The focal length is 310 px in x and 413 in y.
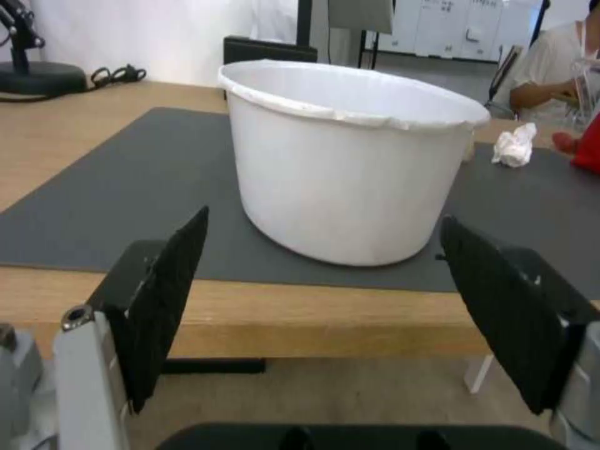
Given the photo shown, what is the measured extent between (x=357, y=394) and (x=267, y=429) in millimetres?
1180

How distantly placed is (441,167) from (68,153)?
16.12 inches

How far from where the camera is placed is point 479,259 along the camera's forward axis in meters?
0.10

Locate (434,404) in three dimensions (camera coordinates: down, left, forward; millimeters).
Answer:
(501, -500, 1121)

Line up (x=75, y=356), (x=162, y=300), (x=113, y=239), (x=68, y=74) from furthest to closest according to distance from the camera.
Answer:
(x=68, y=74) > (x=113, y=239) > (x=162, y=300) > (x=75, y=356)

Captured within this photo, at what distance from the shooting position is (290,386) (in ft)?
3.65

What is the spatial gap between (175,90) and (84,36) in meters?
0.24

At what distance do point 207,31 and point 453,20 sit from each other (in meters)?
2.69

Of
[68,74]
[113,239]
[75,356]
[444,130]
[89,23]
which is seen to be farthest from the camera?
[89,23]

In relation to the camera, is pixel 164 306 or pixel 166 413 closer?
pixel 164 306

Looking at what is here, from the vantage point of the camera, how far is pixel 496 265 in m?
0.10

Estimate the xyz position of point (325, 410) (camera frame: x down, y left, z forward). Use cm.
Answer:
(49.0, -9.2, 106.1)

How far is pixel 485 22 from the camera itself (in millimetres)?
2698

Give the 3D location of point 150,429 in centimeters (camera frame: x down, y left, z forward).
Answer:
(49.3, 47.9, 96.0)

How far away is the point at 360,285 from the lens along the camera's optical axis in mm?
230

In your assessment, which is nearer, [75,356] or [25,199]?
[75,356]

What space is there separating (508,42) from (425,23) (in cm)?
84.1

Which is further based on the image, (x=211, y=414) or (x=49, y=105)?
(x=211, y=414)

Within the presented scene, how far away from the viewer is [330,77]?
36.5cm

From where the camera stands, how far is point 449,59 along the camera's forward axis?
2.77 m

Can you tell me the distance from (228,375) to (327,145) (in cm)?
107.3

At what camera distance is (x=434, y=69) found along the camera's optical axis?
2.93m

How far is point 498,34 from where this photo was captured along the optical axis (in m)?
2.75
